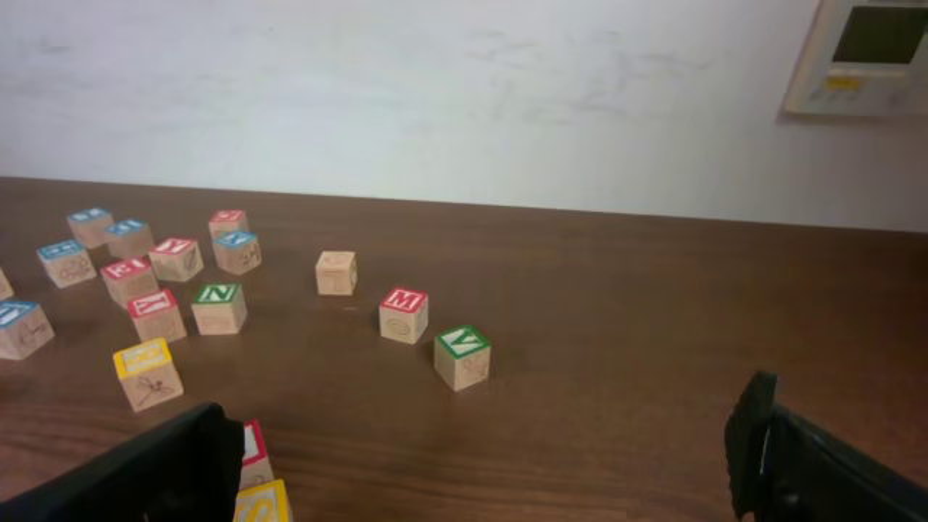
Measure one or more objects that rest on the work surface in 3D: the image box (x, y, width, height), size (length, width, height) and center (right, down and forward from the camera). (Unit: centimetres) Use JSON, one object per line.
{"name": "wooden alphabet block", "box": [434, 326, 58, 66], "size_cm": [3.1, 3.0, 3.1], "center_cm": [-0.2, 7.2, 34.3]}

